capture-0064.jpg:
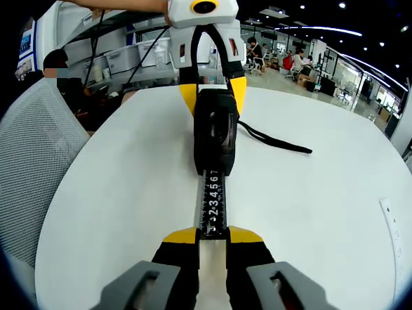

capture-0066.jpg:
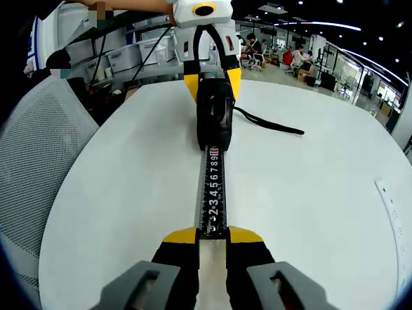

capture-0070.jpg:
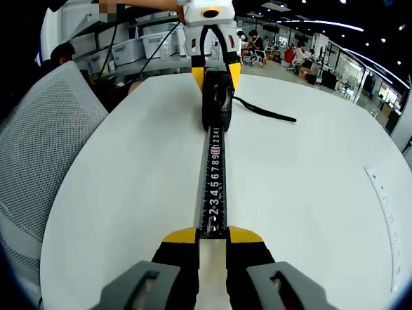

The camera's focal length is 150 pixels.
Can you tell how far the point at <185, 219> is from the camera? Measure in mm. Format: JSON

{"estimate_mm": 139}

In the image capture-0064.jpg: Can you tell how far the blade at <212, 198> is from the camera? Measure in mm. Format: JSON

{"estimate_mm": 138}

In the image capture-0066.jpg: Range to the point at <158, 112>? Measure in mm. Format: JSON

{"estimate_mm": 298}

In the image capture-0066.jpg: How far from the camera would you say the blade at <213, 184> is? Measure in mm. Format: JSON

{"estimate_mm": 148}

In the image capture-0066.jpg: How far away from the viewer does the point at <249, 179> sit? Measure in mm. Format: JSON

{"estimate_mm": 169}

